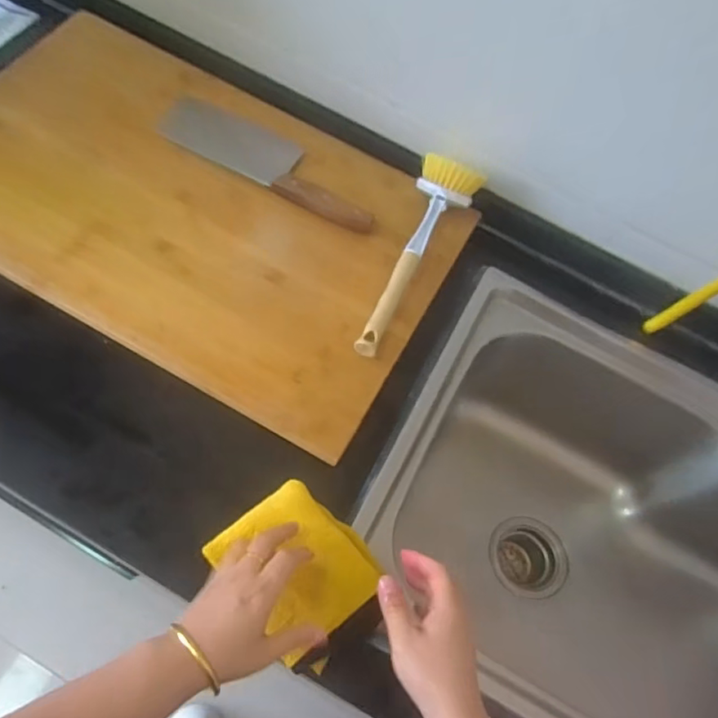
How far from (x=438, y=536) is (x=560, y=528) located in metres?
0.17

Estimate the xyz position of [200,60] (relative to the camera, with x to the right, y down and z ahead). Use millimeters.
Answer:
(-220, -398, 807)

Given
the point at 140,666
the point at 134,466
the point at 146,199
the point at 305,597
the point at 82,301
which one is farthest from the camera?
the point at 146,199

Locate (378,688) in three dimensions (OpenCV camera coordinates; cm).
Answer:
(1.8, 28.8, 46.6)

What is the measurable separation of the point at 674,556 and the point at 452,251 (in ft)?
1.66

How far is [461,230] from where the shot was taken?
29.51 inches

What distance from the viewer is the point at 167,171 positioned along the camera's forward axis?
2.251 ft

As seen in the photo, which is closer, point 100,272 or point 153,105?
point 100,272

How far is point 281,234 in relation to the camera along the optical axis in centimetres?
66.9

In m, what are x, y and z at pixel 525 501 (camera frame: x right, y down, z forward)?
(0.238, 0.210, 0.844)

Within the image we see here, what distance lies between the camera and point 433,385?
2.049 feet

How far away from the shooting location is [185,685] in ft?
1.12

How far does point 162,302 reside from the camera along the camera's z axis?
0.59 metres

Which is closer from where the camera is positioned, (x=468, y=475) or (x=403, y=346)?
(x=403, y=346)

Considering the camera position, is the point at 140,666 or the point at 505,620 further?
the point at 505,620

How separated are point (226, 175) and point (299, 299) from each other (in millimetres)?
198

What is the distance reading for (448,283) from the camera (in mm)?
718

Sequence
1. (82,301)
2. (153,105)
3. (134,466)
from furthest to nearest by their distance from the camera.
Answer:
(153,105) > (82,301) > (134,466)

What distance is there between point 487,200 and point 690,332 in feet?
0.98

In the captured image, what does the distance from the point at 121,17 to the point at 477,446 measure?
76.8 centimetres

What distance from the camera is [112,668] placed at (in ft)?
1.06

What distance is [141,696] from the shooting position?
325 mm

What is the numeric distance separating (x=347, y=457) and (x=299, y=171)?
379mm
